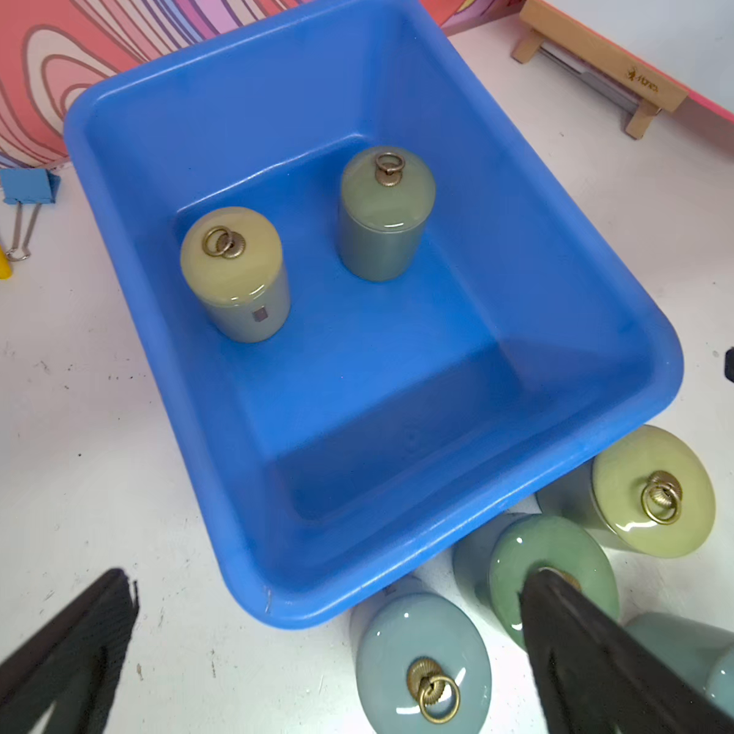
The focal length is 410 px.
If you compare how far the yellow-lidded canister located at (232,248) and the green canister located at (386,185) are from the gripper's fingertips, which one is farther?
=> The green canister
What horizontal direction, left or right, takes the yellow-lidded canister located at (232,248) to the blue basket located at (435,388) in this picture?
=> Right
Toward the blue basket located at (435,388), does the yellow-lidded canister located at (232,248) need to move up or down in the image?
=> Down
